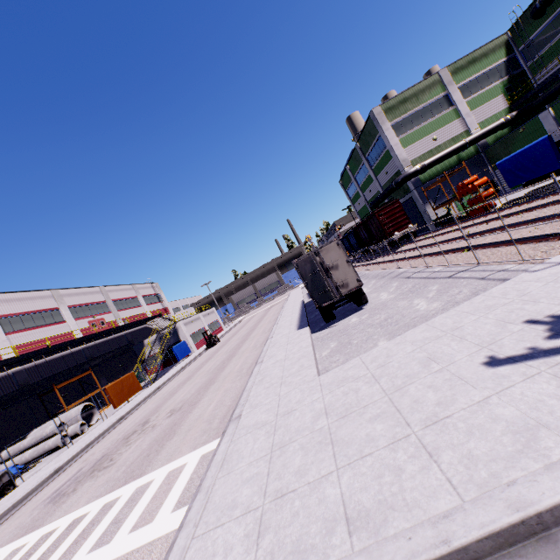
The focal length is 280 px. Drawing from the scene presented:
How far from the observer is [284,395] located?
25.7 feet

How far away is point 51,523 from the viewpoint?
8430mm

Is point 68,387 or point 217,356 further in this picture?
point 68,387

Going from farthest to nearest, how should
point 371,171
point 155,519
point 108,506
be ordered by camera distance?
point 371,171 → point 108,506 → point 155,519

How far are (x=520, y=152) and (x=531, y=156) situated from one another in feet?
2.43

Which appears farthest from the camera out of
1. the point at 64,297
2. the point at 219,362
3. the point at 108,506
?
the point at 64,297

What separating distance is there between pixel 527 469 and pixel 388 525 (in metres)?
1.53

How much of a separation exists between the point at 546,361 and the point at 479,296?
12.4 ft

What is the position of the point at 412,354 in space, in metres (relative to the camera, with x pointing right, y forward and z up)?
(2.98, 6.30, -1.68)

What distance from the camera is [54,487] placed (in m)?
11.9

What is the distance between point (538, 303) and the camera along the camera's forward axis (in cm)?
566

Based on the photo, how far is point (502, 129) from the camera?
29.4m

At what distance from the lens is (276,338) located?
16.9 metres

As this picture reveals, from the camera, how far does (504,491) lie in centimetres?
272

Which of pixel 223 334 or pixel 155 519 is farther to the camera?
pixel 223 334

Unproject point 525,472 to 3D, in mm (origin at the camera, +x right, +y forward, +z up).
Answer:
(2462, 2809, -1927)

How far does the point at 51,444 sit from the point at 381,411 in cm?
2501

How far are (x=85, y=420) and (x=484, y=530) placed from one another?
30014 millimetres

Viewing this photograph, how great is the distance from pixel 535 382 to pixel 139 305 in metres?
52.1

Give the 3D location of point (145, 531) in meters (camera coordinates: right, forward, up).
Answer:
(-2.69, 5.61, -5.04)

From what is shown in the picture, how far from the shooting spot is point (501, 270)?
8.88m

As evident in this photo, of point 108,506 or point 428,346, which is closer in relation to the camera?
point 428,346

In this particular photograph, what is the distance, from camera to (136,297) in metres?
48.2
